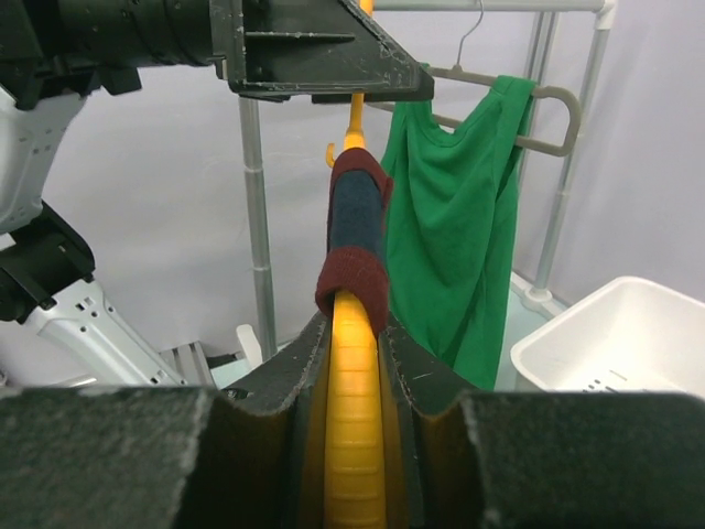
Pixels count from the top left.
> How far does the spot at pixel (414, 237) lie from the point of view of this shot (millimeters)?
Around 664 mm.
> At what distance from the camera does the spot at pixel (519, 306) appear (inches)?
Around 35.9 in.
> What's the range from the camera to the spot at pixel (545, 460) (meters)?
Around 0.031 m.
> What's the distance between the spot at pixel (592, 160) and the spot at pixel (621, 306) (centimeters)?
Around 29.2 cm.
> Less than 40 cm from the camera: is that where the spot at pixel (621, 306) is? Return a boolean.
False
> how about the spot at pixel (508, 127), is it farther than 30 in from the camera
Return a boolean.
False
